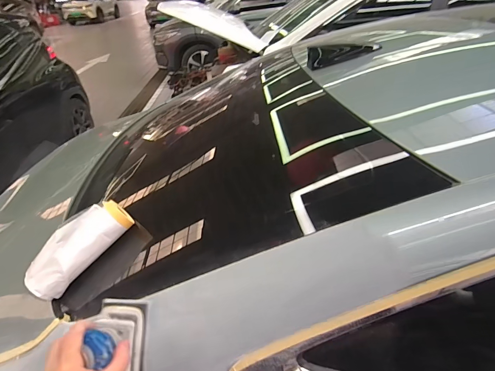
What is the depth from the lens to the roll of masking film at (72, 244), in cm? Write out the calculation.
Opposite edges: (30, 292), (118, 204)
Actual size across the line of sight ~ 23.4 cm
Size in pixels = sqrt((118 - 30)**2 + (292 - 204)**2) = 124 px
Focal length ~ 300 px
Depth = focal length * actual size / size in pixels = 300 * 23.4 / 124 = 56.6 cm
